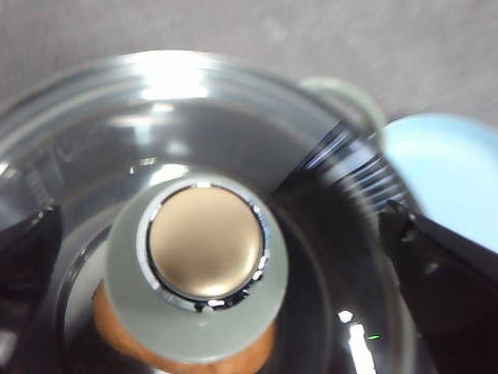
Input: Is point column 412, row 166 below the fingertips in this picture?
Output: no
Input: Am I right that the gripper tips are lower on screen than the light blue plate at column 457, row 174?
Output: yes
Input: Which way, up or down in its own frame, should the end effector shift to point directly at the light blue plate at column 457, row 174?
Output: down
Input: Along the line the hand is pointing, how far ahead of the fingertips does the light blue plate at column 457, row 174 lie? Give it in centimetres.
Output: 26.9cm
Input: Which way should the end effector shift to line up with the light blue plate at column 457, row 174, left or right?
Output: right
